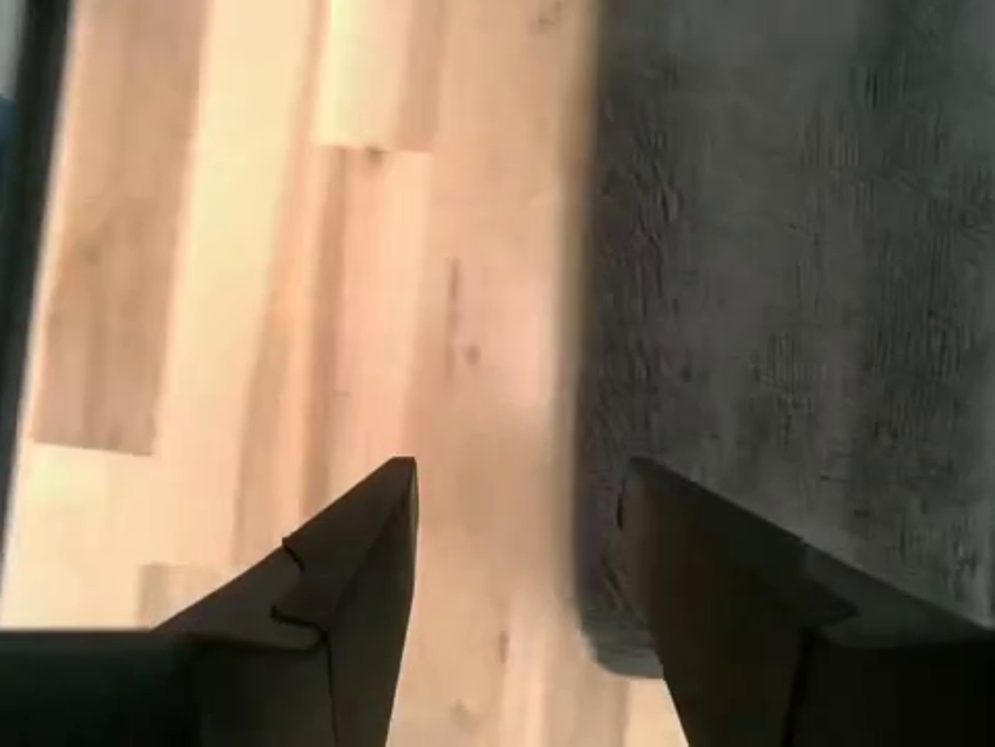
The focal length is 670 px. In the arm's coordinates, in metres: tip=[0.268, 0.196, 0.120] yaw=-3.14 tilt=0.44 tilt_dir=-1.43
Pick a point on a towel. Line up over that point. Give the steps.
Towel: at (859, 291)
Going straight down, the gripper lands at: (514, 457)
Error right in the picture ≈ 0.120 m
Error up in the picture ≈ 0.058 m
Picture right, in the arm's axes = (cos(yaw), sin(yaw)) = (cos(-3.14), sin(-3.14)) = (-1.000, -0.002)
Picture up, in the arm's axes = (-sin(yaw), cos(yaw)) = (0.002, -1.000)
Move = error right × picture right + error up × picture up = 0.120 × (-1.000, -0.002) + 0.058 × (0.002, -1.000) = (-0.120, -0.058) m
Target = tip + move = (0.268, 0.196) + (-0.120, -0.058) = (0.148, 0.138) m
Length of the move = √((-0.120)² + (-0.058)²) = 0.133 m
Already lined up (within 0.02 m)? 0.133 ≥ 0.02, so no
